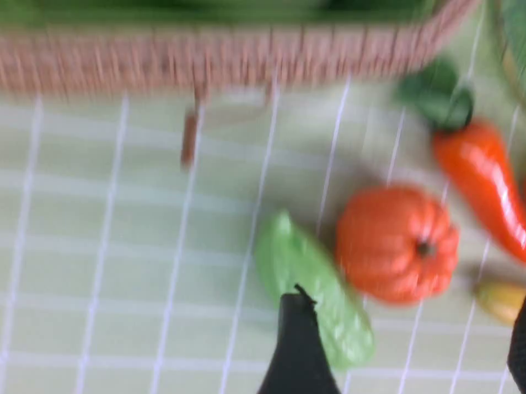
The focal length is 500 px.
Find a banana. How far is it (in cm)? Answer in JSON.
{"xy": [500, 295], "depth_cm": 37.7}
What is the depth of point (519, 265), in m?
0.409
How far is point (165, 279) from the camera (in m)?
0.322
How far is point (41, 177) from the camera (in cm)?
29.3
